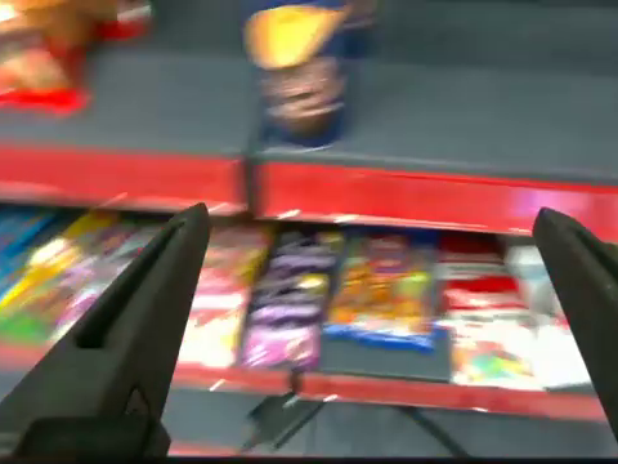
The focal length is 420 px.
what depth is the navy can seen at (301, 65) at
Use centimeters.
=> 26.1 cm
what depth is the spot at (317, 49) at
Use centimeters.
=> 25.3 cm
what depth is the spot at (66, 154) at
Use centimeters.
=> 34.7 cm
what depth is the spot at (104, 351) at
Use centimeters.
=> 8.0 cm
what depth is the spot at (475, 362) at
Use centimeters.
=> 59.6 cm
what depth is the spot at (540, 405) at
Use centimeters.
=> 59.2 cm
